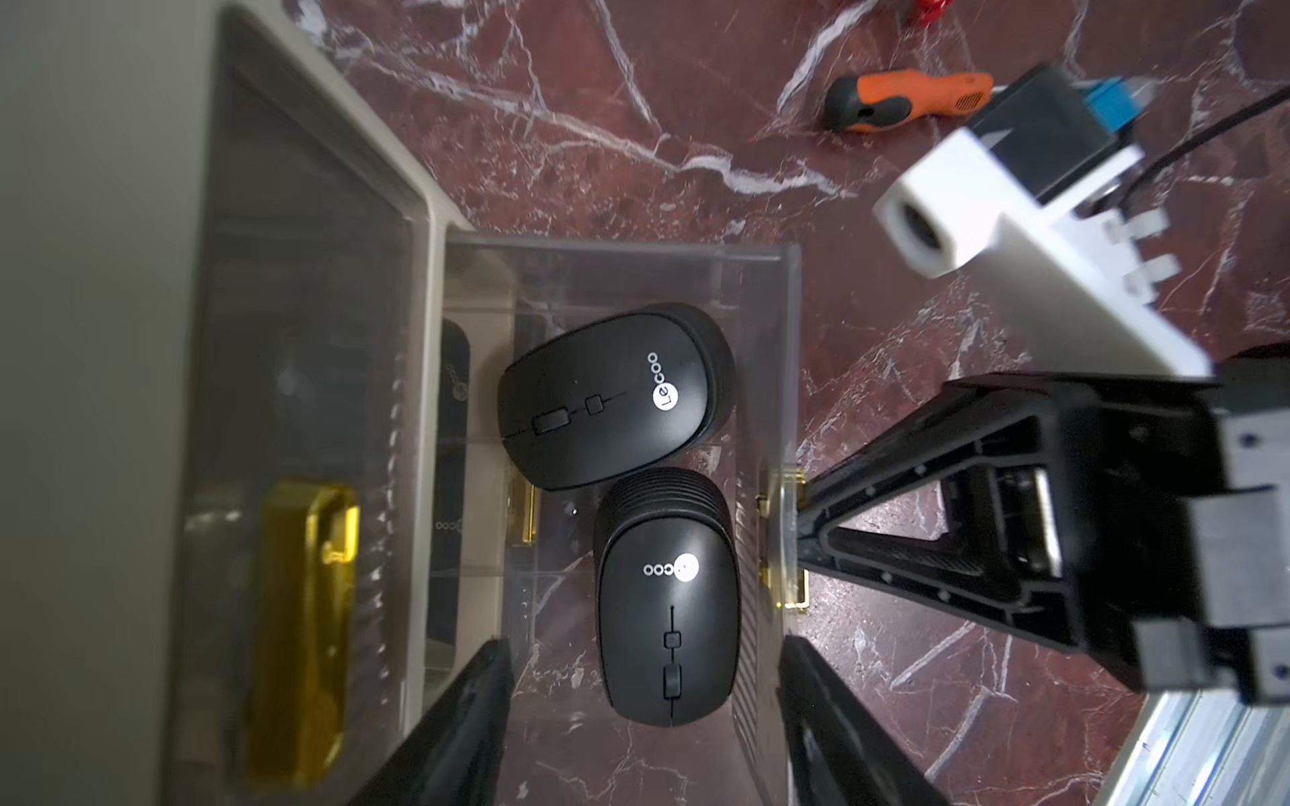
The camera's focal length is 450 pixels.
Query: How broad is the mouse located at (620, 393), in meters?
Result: I'd say 0.055 m.
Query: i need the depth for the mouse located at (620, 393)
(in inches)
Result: 6.8 in, roughly.
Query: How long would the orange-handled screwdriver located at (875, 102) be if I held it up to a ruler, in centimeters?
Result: Around 10.6 cm long.
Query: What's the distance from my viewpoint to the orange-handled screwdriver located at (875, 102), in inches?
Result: Estimated at 10.7 in.
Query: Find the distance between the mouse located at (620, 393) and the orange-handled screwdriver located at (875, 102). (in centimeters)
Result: ~24.4 cm
